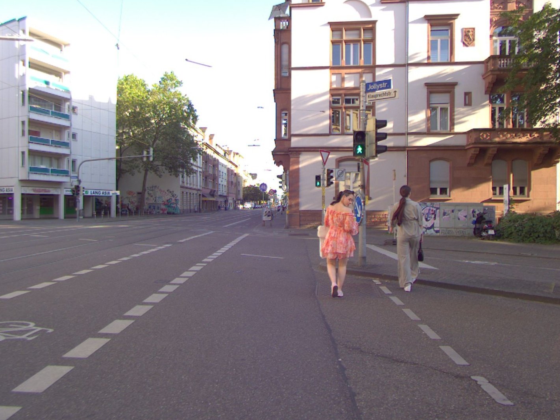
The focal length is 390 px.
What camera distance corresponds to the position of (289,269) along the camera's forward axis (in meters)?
8.35

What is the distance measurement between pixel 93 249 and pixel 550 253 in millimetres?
14604

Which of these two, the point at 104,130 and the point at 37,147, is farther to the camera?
the point at 104,130

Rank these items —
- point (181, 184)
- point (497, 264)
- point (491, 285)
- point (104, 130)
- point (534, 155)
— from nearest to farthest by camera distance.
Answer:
point (491, 285) → point (497, 264) → point (534, 155) → point (104, 130) → point (181, 184)

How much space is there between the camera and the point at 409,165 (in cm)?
2410

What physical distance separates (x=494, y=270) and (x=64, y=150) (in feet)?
132

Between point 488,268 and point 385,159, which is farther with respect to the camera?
point 385,159

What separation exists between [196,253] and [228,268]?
2661 millimetres

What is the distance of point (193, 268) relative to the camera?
828cm

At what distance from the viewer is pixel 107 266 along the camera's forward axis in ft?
27.5

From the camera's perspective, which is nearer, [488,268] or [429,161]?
[488,268]

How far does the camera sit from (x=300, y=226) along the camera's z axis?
2324 centimetres

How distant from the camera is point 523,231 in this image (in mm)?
17114

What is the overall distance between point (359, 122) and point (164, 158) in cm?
4539

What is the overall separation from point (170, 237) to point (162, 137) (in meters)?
49.1

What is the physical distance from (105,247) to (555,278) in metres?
11.9

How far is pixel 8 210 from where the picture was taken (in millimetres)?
38494

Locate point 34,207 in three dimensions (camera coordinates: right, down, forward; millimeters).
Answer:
(-26996, -260, 40927)

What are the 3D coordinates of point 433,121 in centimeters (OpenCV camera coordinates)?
(946, -526, 2462)

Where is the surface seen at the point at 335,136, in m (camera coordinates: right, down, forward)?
(3.40, -4.38, 24.29)

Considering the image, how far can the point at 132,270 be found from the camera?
799 centimetres

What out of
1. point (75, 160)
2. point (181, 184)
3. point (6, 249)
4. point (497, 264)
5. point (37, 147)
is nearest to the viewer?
point (497, 264)

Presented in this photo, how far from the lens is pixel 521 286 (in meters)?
6.63
